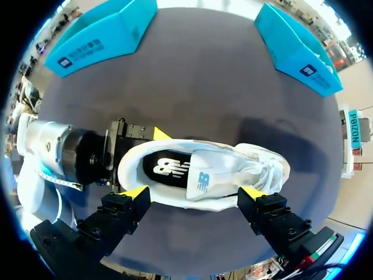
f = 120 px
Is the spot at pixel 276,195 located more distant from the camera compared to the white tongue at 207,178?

nope

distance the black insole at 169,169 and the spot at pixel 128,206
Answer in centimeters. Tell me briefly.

About 11.9 centimetres, straight-line.

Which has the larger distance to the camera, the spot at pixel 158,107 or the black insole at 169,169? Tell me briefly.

It would be the spot at pixel 158,107.

